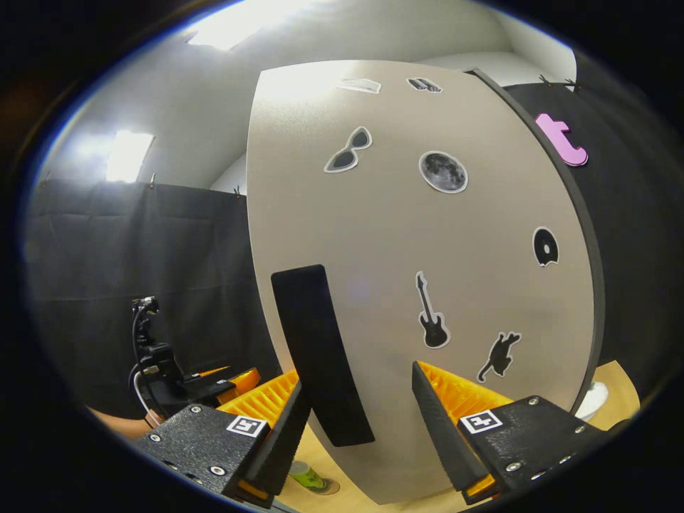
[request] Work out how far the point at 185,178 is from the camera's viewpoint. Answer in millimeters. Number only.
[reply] 1802
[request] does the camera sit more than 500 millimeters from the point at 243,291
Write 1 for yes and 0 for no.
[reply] 1
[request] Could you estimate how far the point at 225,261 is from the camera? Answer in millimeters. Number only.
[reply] 1194
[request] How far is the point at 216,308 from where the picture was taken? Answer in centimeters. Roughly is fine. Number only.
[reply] 110
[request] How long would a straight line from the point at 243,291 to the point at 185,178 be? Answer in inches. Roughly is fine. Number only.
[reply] 67
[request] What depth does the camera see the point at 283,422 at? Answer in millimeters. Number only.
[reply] 72
